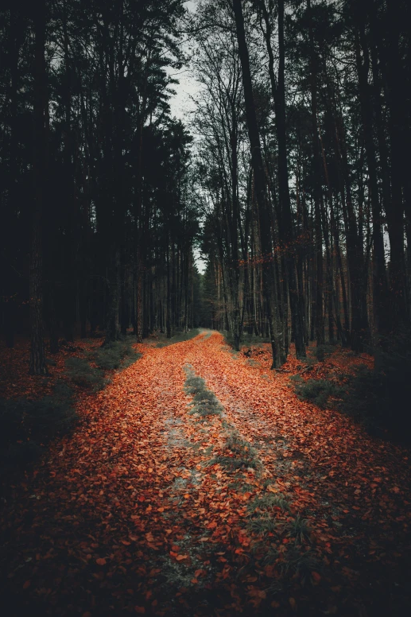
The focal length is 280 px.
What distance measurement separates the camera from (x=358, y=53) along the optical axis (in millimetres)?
10434

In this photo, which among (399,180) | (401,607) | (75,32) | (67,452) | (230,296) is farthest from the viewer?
(230,296)

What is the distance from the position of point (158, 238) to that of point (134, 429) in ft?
67.7

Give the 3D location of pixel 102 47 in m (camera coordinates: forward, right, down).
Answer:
(13.54, -5.02, -12.79)

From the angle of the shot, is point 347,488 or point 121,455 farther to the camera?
point 121,455

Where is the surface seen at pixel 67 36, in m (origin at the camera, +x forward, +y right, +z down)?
(11.54, -5.78, -11.34)

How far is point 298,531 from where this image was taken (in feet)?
10.3

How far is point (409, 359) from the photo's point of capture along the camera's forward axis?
16.6 feet

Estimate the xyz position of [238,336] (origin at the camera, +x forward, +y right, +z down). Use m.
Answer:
(18.36, 2.22, 1.88)

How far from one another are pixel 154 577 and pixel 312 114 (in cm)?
1659

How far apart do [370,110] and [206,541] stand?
1298cm

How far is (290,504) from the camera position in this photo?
12.0ft

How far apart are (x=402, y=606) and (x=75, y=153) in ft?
68.1

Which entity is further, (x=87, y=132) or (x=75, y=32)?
(x=87, y=132)

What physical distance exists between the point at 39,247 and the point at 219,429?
7402 millimetres

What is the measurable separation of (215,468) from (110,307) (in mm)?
13720

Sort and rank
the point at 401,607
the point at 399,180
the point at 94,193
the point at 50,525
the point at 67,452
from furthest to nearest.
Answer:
the point at 94,193 → the point at 399,180 → the point at 67,452 → the point at 50,525 → the point at 401,607

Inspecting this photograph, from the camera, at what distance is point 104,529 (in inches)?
129

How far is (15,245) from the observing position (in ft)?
39.9

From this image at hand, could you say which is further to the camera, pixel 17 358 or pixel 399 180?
pixel 17 358

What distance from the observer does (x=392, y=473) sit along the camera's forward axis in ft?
13.8

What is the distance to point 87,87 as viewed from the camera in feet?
54.2

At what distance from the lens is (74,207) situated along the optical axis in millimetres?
16376
